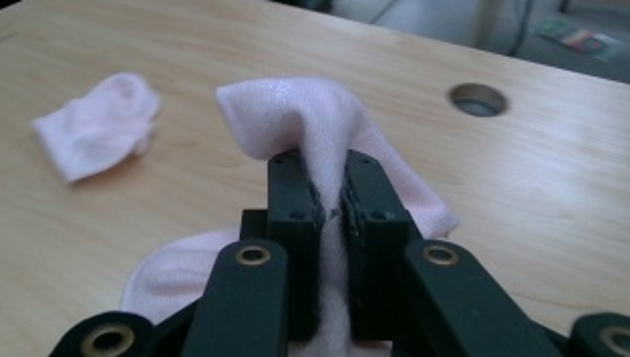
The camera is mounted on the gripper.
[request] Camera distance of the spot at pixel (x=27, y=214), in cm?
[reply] Approximately 28.0 centimeters.
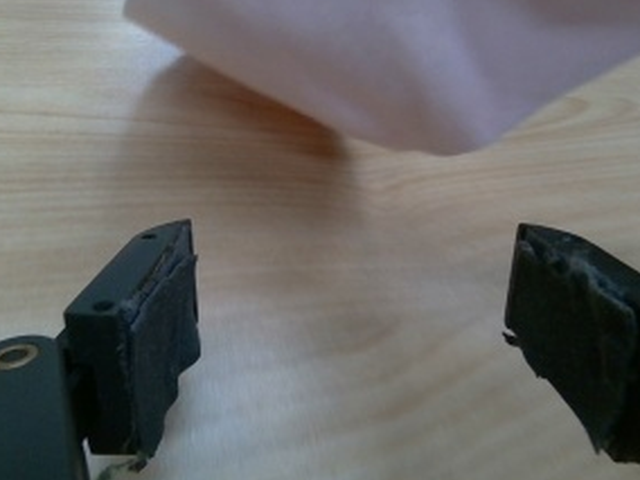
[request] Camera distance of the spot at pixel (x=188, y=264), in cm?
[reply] Approximately 9.0 centimeters.
